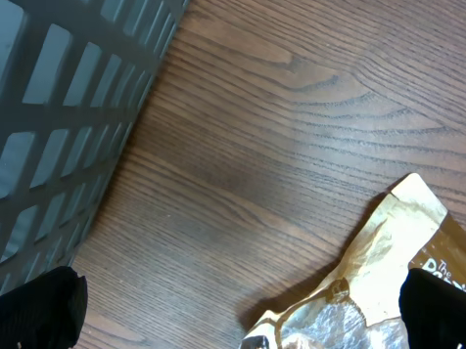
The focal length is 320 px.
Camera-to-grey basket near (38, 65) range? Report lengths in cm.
9.5

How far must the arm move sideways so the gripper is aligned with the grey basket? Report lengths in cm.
left by 5.7

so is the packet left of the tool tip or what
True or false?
False.

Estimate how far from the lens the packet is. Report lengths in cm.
23.9

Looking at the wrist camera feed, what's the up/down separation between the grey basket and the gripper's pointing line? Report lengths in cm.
up by 6.0

